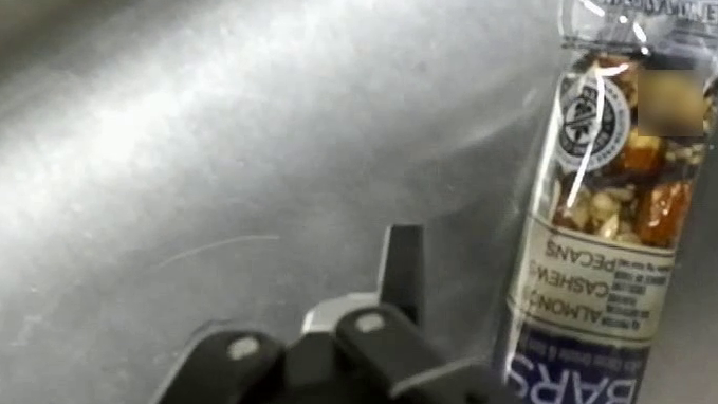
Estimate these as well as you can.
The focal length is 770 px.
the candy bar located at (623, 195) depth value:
6.3 in
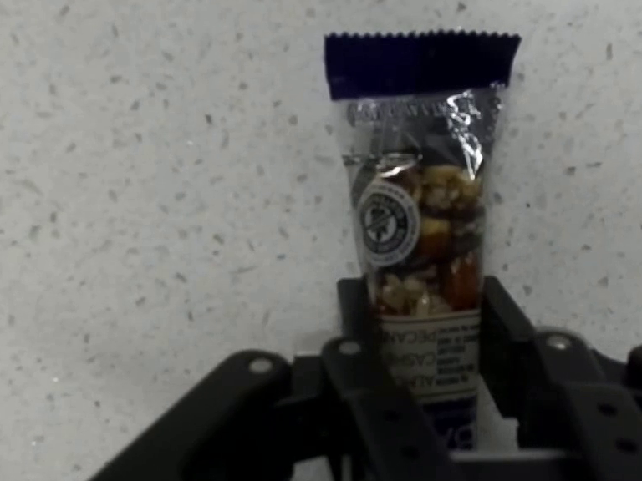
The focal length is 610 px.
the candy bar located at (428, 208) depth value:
5.6 in
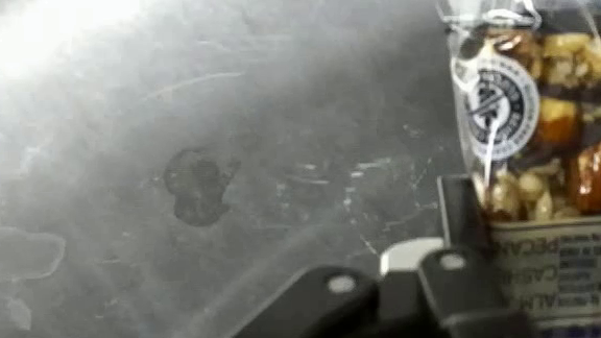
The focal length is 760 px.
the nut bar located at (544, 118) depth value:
5.5 in
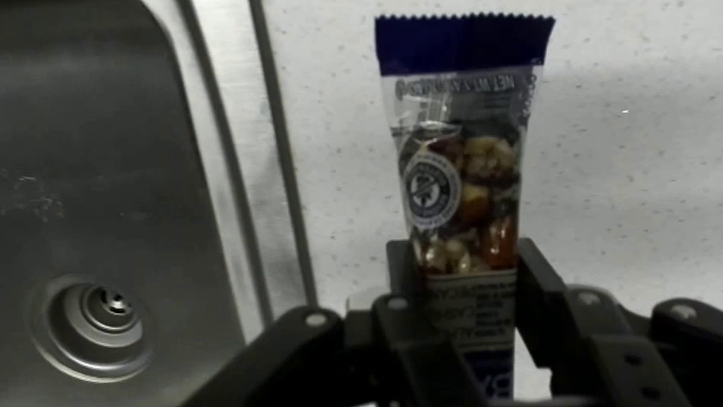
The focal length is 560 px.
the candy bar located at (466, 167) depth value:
5.6 in
